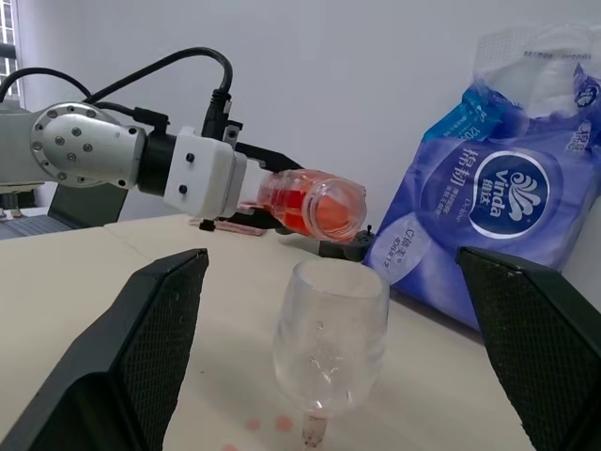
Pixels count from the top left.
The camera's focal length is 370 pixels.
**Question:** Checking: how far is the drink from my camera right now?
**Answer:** The drink sits about 0.256 meters away.

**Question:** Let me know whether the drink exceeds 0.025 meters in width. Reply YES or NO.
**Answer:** YES

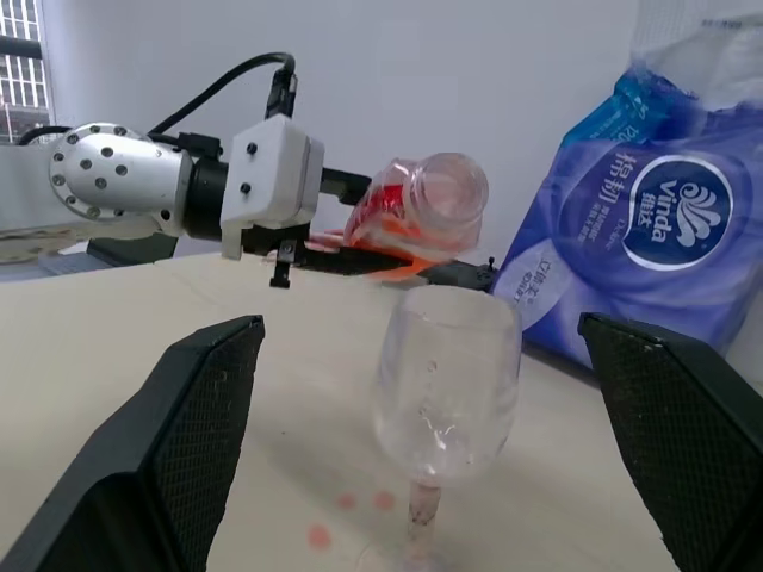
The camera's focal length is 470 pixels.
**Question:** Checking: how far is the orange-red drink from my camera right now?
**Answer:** The orange-red drink sits about 0.260 meters away.

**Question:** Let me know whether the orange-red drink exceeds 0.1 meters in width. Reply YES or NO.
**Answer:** NO

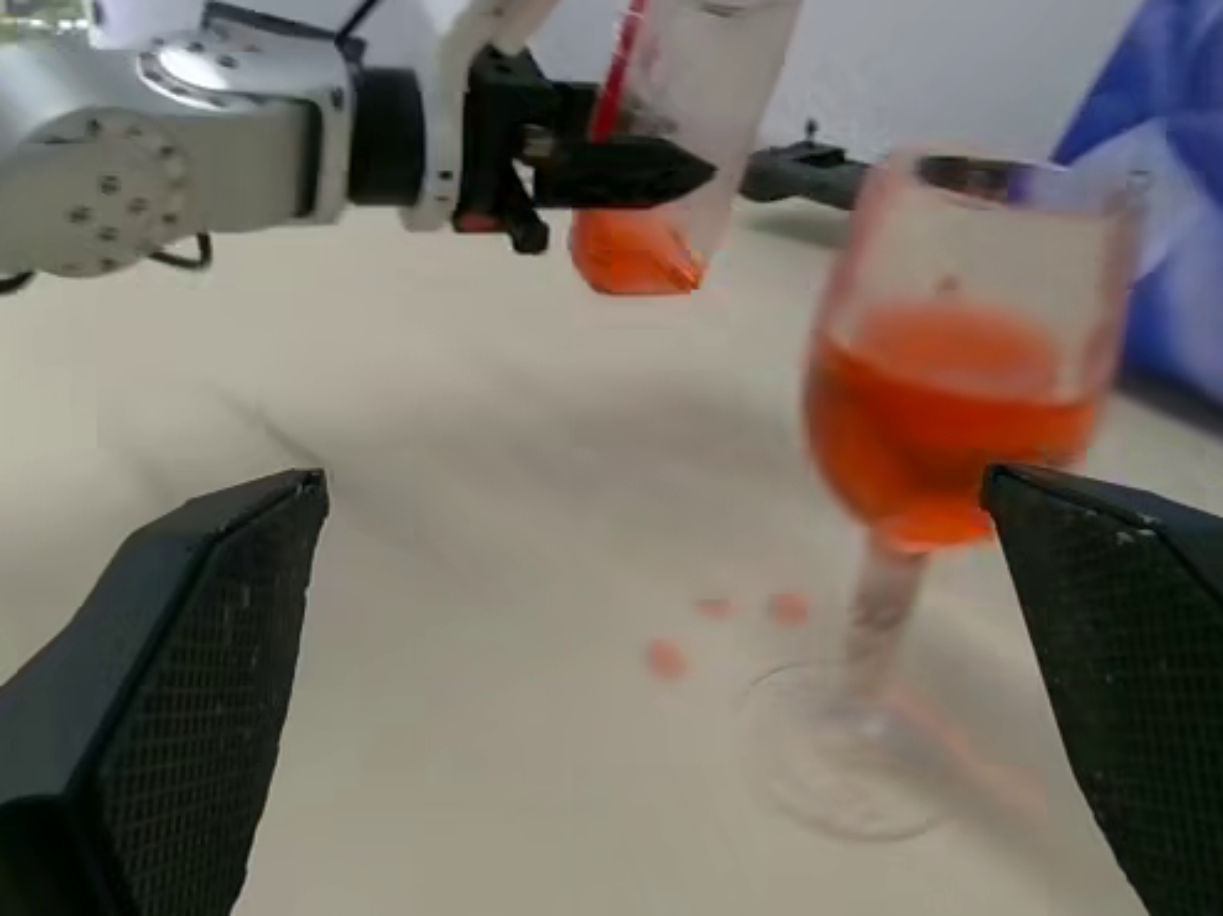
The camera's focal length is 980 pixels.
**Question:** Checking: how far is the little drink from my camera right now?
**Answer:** The little drink sits about 0.420 meters away.

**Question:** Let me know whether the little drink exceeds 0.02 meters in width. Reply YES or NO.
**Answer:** YES

